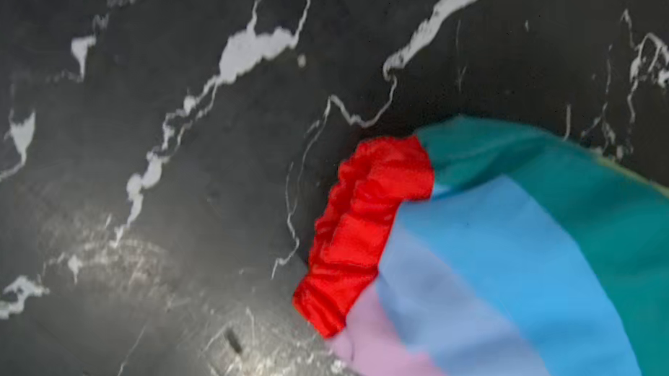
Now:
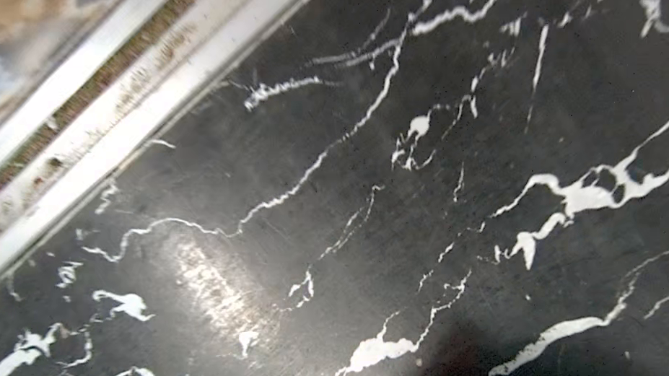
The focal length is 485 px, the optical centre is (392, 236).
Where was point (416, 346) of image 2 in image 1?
[295, 38]
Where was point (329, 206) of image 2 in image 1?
out of view
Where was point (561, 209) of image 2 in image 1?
out of view
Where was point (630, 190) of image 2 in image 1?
out of view
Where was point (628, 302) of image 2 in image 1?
out of view
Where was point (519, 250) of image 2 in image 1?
out of view
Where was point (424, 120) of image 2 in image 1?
out of view
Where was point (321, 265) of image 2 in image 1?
out of view
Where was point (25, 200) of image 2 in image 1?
out of view
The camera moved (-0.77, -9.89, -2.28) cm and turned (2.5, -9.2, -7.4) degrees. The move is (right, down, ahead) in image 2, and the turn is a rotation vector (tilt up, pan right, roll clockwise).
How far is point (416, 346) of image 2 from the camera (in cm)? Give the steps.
In image 1: (295, 38)
Lens distortion: small, but non-square pixels can throw off triangulation
Estimated depth ≈ 19.3 cm
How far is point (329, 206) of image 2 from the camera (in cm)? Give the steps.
In image 1: out of view, so can't triangulate
Estimated depth ≈ 17.8 cm
